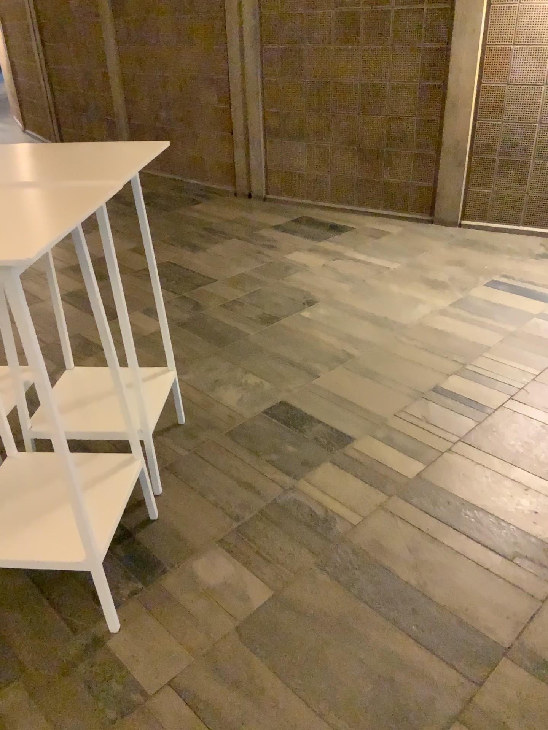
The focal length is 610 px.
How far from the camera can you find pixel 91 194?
1.60 metres

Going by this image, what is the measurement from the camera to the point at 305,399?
9.30ft

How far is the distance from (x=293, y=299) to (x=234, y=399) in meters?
1.16

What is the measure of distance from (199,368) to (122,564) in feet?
4.26

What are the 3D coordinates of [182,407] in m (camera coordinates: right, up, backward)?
(-0.42, -0.24, -2.82)

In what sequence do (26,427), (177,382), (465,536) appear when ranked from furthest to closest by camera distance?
(177,382) > (465,536) > (26,427)

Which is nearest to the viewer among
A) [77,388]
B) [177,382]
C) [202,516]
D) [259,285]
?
[202,516]

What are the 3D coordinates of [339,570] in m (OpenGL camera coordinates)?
(0.21, -0.69, -1.95)

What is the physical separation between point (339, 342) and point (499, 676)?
1949 mm

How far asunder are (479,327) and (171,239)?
2.60m

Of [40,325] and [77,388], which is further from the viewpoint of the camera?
[40,325]

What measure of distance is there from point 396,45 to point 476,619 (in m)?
4.18

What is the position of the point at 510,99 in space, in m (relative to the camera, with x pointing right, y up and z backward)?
(1.71, 1.85, -4.36)

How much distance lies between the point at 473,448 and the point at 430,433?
184 millimetres

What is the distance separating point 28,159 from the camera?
1.98 meters

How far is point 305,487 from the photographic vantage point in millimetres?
2311

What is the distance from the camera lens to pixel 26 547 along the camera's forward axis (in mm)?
1730

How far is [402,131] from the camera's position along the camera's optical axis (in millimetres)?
4812

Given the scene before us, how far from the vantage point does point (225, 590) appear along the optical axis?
1.90 meters

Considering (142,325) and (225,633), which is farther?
(142,325)

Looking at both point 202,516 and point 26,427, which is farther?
point 202,516

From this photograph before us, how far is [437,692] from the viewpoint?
1592 millimetres

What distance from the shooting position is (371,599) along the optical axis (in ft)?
6.06
